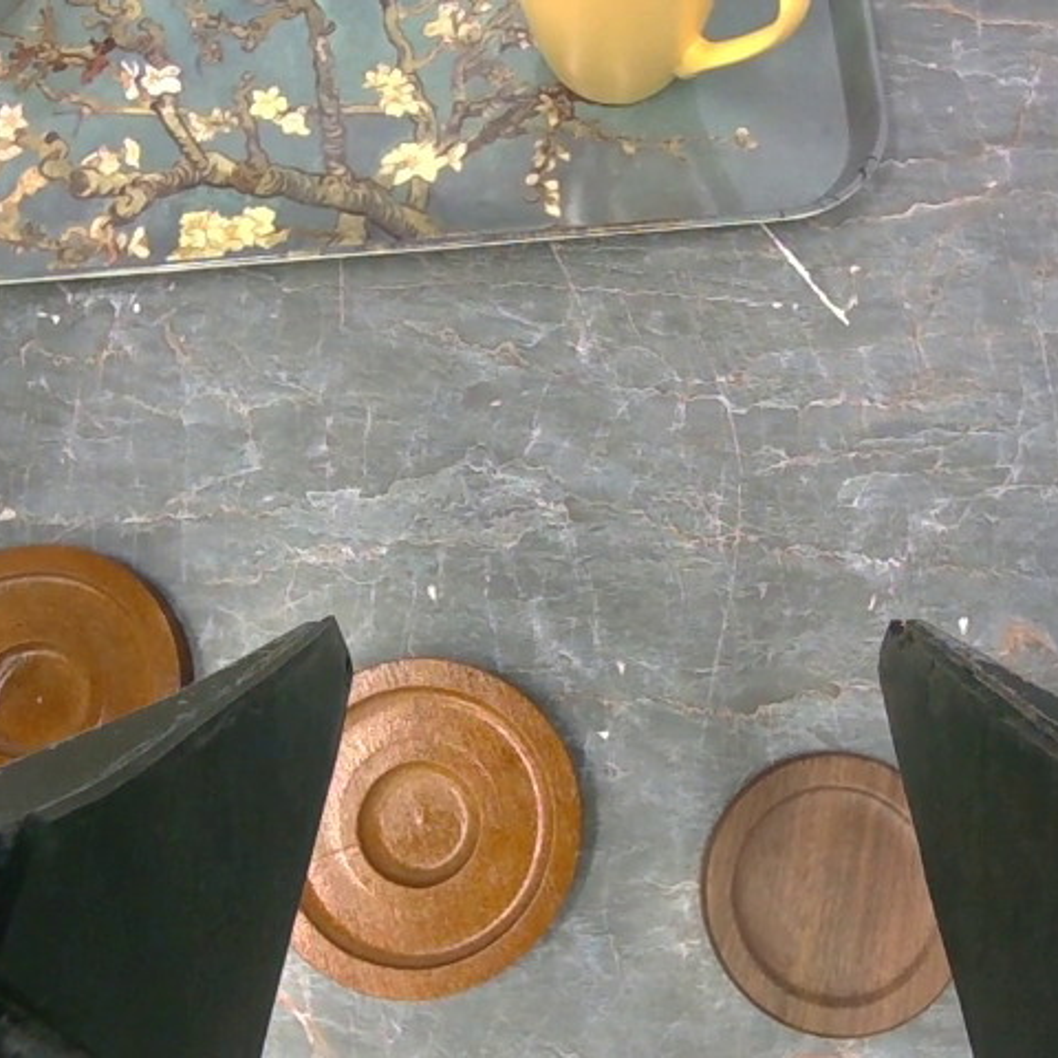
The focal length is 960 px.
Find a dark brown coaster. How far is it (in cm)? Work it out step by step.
Location: (448, 847)
Edges: (411, 997), (488, 676)
Size in pixels = sqrt((488 - 411)**2 + (997 - 676)**2) = 330 px
True size ~ 10.5 cm
Depth = focal length * true size / size in pixels = 960 * 10.5 / 330 = 30.5 cm
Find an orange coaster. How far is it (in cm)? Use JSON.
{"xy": [38, 649], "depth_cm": 33.1}
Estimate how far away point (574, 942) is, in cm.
31.6
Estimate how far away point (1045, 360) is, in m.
0.363
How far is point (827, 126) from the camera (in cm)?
38.1
